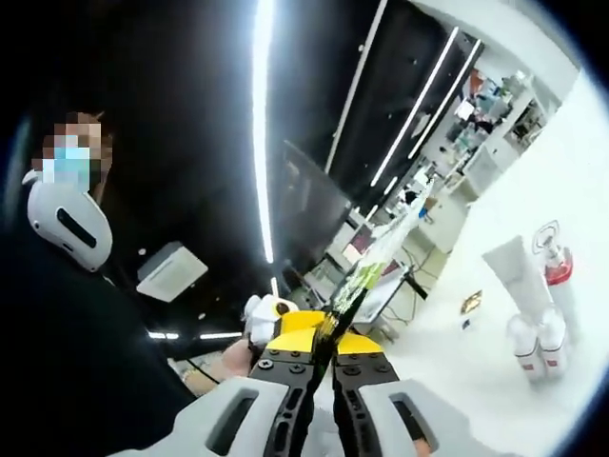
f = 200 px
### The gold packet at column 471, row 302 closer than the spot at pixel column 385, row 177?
Yes

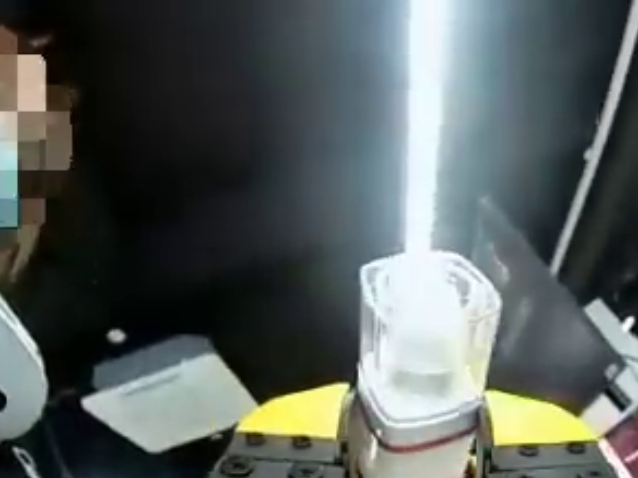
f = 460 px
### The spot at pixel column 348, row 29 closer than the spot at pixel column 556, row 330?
No

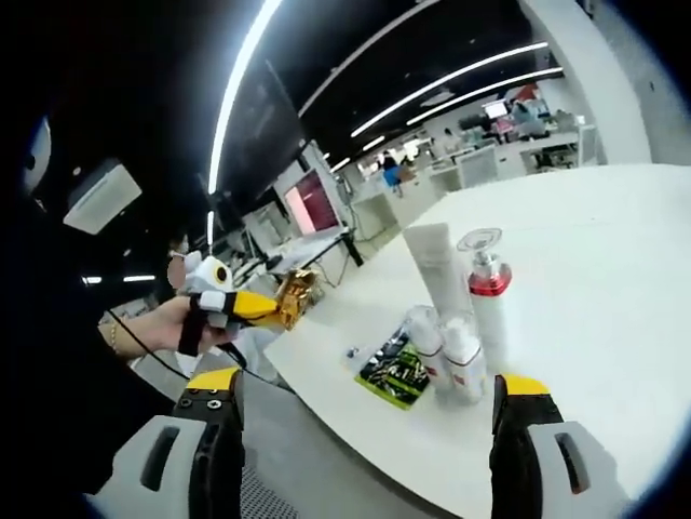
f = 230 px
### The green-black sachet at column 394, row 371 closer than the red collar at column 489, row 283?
No

